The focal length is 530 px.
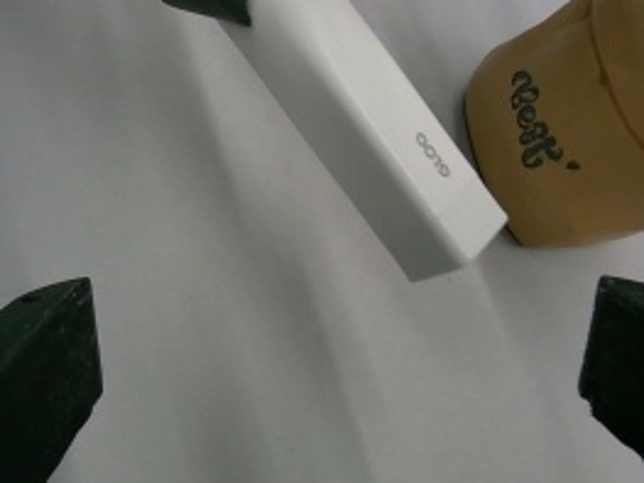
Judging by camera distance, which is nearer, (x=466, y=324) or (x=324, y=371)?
(x=324, y=371)

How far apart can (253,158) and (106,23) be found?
0.209 ft

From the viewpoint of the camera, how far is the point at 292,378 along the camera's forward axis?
0.494 feet

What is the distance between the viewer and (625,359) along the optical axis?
0.08m

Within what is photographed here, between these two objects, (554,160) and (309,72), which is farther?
(554,160)

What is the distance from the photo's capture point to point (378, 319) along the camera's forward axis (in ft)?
0.55

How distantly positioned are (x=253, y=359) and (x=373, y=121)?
7.6 cm

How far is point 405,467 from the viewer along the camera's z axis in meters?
0.15

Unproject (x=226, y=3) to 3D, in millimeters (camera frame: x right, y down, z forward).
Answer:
(-18, -44, 100)

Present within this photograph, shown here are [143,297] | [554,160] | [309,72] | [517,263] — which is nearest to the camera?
[309,72]

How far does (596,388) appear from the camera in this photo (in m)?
0.09

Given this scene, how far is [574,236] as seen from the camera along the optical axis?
0.589 ft

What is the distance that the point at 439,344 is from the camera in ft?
0.57

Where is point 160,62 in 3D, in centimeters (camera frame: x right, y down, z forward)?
(-5.2, -5.8, 17.1)

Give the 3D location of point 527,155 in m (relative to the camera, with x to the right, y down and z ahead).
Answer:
(0.066, -0.027, 0.176)

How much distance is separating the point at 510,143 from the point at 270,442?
0.12m

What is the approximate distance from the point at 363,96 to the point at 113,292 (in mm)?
84

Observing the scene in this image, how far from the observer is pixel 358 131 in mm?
107

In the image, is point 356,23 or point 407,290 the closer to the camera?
point 356,23

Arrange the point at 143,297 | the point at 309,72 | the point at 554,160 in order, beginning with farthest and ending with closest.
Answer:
the point at 554,160
the point at 143,297
the point at 309,72

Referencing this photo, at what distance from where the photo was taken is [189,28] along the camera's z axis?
0.18 metres

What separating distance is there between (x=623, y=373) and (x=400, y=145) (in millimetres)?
56

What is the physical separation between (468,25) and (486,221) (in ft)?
0.49
